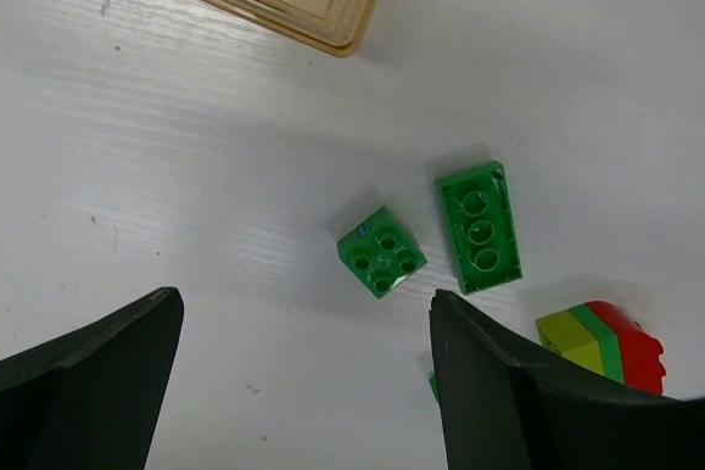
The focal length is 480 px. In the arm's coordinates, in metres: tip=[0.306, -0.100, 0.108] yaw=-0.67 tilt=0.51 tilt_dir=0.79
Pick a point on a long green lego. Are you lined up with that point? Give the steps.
Long green lego: pixel (480, 227)
Going straight down, the gripper lands at: (292, 208)
Gap right in the image ≈ 0.094 m
Gap up in the image ≈ -0.007 m
Image right, in the arm's axes = (cos(yaw), sin(yaw)) = (cos(-0.67), sin(-0.67)) = (0.784, -0.621)
Image up, in the arm's axes = (-sin(yaw), cos(yaw)) = (0.621, 0.784)
Move = gap right × image right + gap up × image up = 0.094 × (0.784, -0.621) + (-0.007) × (0.621, 0.784) = (0.069, -0.064) m
New position = tip + move = (0.306, -0.100) + (0.069, -0.064) = (0.375, -0.164) m
Length of the move = √(0.069² + (-0.064)²) = 0.094 m
Lined up (within 0.02 m)? 0.094 ≥ 0.02, so no
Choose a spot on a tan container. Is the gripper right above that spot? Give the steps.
Tan container: pixel (328, 18)
Going straight down, the gripper lands at: (292, 208)
Gap right in the image ≈ 0.016 m
Gap up in the image ≈ 0.087 m
Image right, in the arm's axes = (cos(yaw), sin(yaw)) = (cos(-0.67), sin(-0.67)) = (0.784, -0.621)
Image up, in the arm's axes = (-sin(yaw), cos(yaw)) = (0.621, 0.784)
Move = gap right × image right + gap up × image up = 0.016 × (0.784, -0.621) + 0.087 × (0.621, 0.784) = (0.067, 0.058) m
New position = tip + move = (0.306, -0.100) + (0.067, 0.058) = (0.373, -0.042) m
Length of the move = √(0.067² + 0.058²) = 0.089 m
Lined up (within 0.02 m)? 0.089 ≥ 0.02, so no
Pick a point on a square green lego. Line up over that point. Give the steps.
Square green lego: pixel (381, 251)
Going straight down, the gripper lands at: (292, 208)
Gap right in the image ≈ 0.044 m
Gap up in the image ≈ -0.016 m
Image right, in the arm's axes = (cos(yaw), sin(yaw)) = (cos(-0.67), sin(-0.67)) = (0.784, -0.621)
Image up, in the arm's axes = (-sin(yaw), cos(yaw)) = (0.621, 0.784)
Move = gap right × image right + gap up × image up = 0.044 × (0.784, -0.621) + (-0.016) × (0.621, 0.784) = (0.025, -0.040) m
New position = tip + move = (0.306, -0.100) + (0.025, -0.040) = (0.331, -0.140) m
Length of the move = √(0.025² + (-0.040)²) = 0.047 m
Lined up to begin with (within 0.02 m)? 0.047 ≥ 0.02, so no
